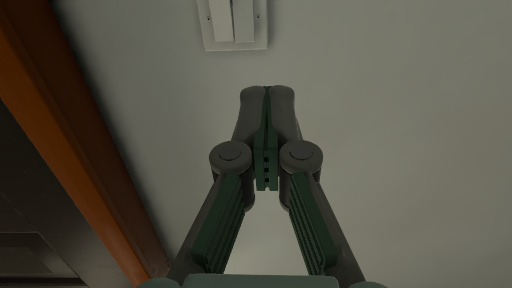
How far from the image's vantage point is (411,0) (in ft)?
1.180

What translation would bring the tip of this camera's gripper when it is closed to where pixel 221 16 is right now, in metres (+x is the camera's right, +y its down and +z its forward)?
(-0.047, -0.147, 0.227)

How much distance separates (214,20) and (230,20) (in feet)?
0.065

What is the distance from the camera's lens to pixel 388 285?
0.848 metres

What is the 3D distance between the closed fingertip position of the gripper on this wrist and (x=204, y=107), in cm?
34.7

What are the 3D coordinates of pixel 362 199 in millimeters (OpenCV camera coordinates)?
(217, 113, 604)

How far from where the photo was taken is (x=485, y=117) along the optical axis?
46.7 cm

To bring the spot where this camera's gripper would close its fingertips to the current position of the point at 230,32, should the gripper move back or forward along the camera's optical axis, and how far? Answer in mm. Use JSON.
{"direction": "forward", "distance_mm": 241}

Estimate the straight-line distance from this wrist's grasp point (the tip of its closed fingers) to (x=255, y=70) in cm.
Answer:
30.5

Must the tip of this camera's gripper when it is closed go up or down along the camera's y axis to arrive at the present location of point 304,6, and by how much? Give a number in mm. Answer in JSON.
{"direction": "up", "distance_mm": 161}

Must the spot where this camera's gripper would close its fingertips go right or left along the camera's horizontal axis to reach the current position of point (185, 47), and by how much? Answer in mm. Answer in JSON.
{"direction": "left", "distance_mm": 102}

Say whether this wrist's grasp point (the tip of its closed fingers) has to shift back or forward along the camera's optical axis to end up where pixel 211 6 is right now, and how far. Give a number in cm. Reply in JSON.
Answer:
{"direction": "forward", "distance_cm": 21.8}

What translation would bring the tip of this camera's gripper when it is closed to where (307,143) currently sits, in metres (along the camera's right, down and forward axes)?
(0.013, 0.009, -0.032)

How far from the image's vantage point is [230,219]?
0.093m

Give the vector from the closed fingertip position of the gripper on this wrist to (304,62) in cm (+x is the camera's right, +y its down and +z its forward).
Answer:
(6.3, -10.5, 27.9)

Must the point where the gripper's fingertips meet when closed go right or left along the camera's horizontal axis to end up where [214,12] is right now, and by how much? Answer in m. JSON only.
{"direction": "left", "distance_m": 0.055}

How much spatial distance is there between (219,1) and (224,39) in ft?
0.156

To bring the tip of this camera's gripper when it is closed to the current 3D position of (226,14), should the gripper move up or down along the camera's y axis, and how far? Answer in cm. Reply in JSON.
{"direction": "up", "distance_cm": 14.8}

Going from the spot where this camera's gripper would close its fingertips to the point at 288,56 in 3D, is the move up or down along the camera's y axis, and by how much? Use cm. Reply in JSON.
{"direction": "up", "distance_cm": 11.2}

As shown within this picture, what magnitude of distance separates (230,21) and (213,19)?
0.83 inches
